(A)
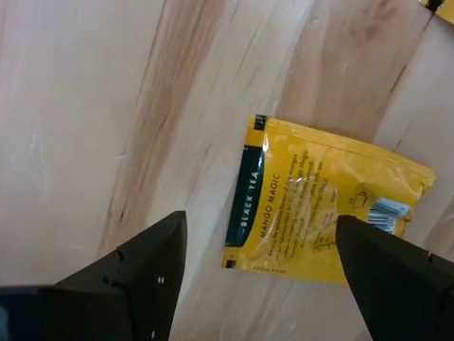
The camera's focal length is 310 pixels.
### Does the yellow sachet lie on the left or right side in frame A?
Right.

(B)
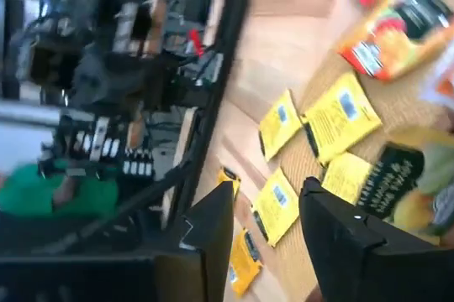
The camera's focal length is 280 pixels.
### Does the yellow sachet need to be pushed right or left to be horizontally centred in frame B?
Left.

